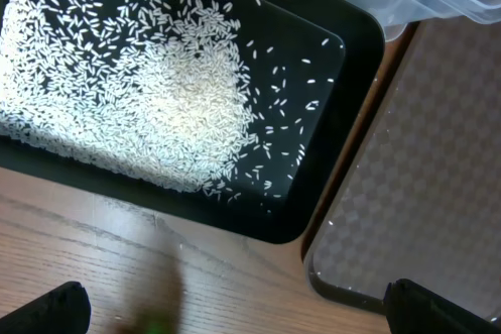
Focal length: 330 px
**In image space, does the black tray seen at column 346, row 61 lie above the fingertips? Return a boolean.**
True.

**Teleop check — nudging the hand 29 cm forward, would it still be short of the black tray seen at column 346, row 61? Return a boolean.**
False

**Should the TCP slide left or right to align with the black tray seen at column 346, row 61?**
Right.

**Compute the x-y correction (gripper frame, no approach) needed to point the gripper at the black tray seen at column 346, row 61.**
Right by 9.3 cm; up by 4.3 cm.

